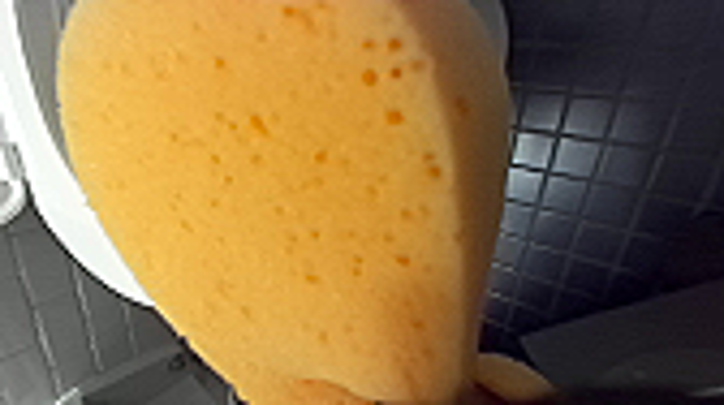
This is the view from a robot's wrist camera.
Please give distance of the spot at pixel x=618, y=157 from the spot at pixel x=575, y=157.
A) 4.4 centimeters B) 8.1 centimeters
A) 4.4 centimeters
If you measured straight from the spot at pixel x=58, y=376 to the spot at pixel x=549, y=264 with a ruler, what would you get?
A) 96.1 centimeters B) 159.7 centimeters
A) 96.1 centimeters
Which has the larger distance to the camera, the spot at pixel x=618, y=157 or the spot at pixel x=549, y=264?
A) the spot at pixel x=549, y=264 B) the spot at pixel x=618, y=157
A) the spot at pixel x=549, y=264
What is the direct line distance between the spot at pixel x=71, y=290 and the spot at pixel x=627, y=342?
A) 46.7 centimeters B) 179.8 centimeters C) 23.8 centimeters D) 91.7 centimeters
D) 91.7 centimeters
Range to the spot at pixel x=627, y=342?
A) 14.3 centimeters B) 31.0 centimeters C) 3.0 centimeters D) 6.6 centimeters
B) 31.0 centimeters
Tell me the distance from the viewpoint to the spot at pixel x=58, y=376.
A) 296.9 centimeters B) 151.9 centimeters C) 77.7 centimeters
C) 77.7 centimeters
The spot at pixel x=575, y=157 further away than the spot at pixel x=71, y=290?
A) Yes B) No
B) No
